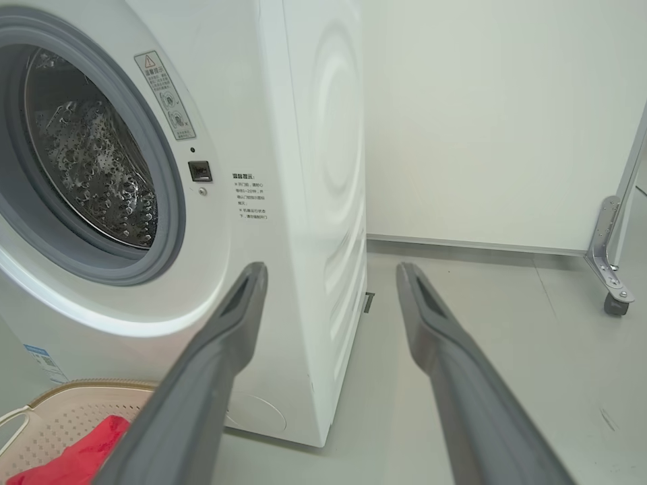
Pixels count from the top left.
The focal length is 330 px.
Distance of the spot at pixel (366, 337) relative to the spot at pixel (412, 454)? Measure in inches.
11.3
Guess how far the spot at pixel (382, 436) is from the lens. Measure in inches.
21.6
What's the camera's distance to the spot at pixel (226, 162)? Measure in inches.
12.2
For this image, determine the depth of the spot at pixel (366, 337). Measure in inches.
30.4
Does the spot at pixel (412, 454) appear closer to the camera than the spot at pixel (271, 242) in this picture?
nope
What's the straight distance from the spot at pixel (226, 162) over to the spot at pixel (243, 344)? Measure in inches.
10.1
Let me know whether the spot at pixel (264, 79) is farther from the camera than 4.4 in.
yep
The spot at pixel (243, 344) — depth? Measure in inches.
3.4
